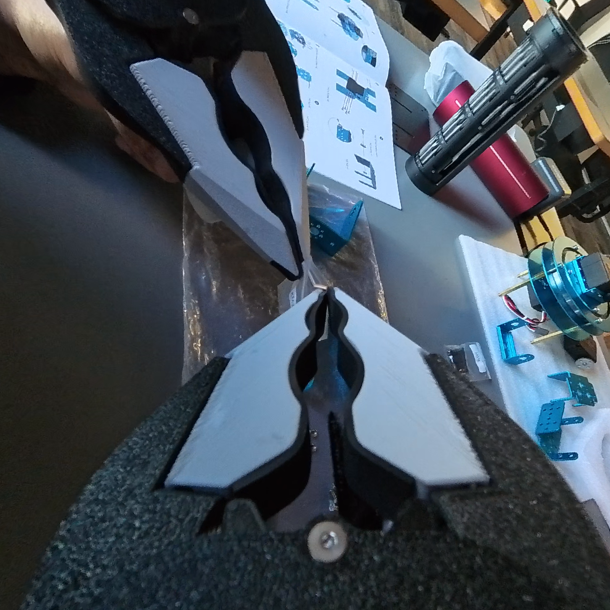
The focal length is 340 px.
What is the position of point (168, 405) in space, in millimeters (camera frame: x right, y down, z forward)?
(-31, 24, 81)

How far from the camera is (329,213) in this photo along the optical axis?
12.61 inches

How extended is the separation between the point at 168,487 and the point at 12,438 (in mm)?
147

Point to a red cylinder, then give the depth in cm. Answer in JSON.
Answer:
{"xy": [504, 176], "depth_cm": 48.2}

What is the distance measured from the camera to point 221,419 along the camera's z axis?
0.077 metres

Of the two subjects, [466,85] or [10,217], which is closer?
[10,217]

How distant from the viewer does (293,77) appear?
17.2 cm

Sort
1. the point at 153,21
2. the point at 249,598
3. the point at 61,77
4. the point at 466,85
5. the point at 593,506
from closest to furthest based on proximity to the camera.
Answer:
the point at 249,598, the point at 153,21, the point at 61,77, the point at 593,506, the point at 466,85

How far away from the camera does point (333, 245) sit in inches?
11.54

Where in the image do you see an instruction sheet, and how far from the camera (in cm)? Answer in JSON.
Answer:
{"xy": [347, 96], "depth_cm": 41.5}

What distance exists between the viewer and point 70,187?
224mm

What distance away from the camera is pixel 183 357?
0.687 feet

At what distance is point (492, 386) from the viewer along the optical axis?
331 millimetres

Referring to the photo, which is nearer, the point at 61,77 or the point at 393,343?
the point at 393,343

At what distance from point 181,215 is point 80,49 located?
121 mm

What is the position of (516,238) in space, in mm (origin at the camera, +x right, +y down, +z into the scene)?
(327, -100, 498)

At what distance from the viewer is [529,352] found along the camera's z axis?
383mm

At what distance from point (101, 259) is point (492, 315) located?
0.381 metres

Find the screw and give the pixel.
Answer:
[318,286]

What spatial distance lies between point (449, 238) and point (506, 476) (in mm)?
393
